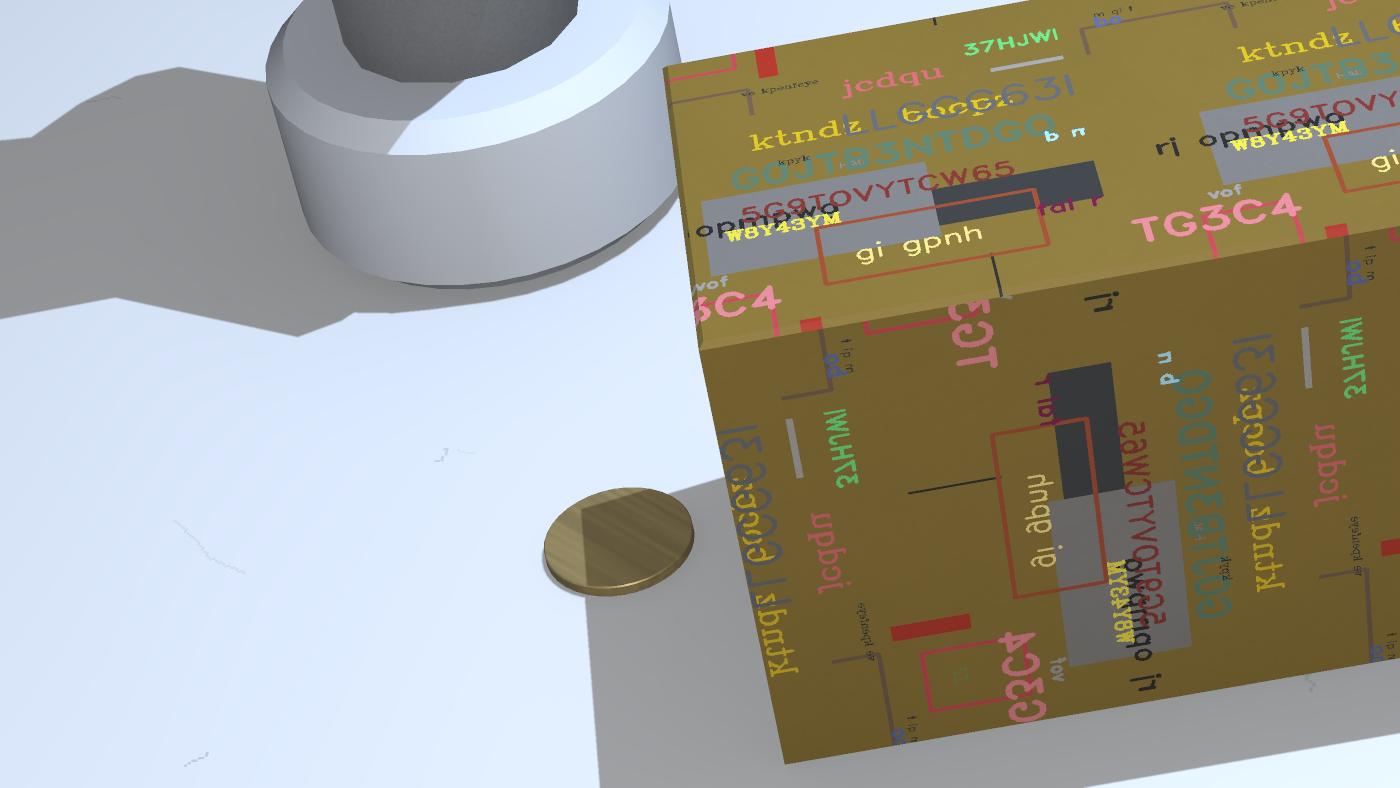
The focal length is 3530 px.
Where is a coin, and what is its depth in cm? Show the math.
Pixel: (619, 541)
Edges: (545, 556), (692, 527)
Size in pixels = sqrt((692 - 545)**2 + (556 - 527)**2) = 150 px
Actual size ~ 2.3 cm
Distance from the camera = focal length * actual size / size in pixels = 3530 * 2.3 / 150 = 54.1 cm
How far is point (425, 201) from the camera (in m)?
0.583
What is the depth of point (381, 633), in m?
0.534
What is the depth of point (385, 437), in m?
0.571
